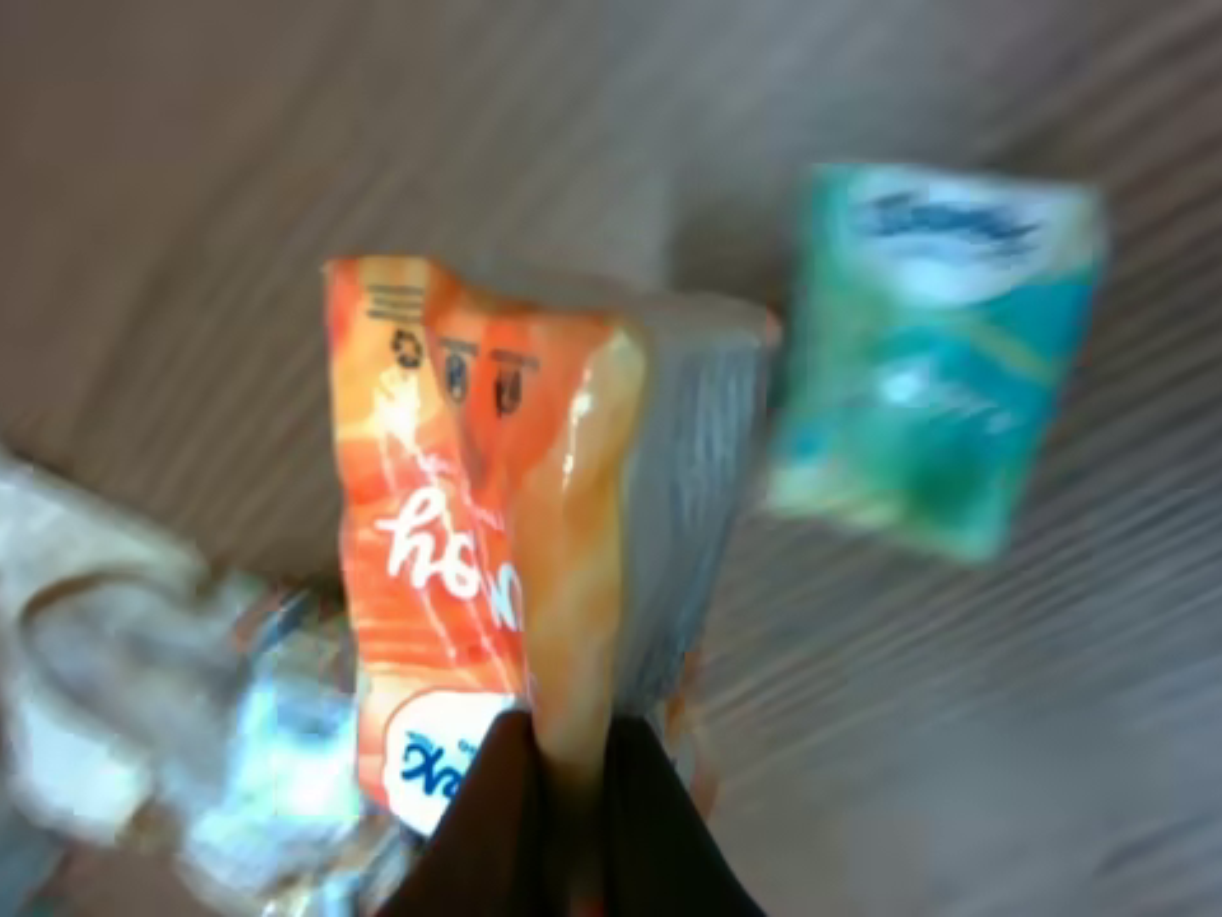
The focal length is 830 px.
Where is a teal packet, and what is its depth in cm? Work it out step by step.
Pixel: (950, 258)
Endpoints: (912, 545), (963, 174)
Apparent size = sqrt((963 - 912)**2 + (545 - 174)**2) = 374 px
Physical size ~ 7.2 cm
Depth = focal length * physical size / apparent size = 830 * 7.2 / 374 = 16.0 cm
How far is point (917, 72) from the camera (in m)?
0.167
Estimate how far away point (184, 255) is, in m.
0.243
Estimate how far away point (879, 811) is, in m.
0.224
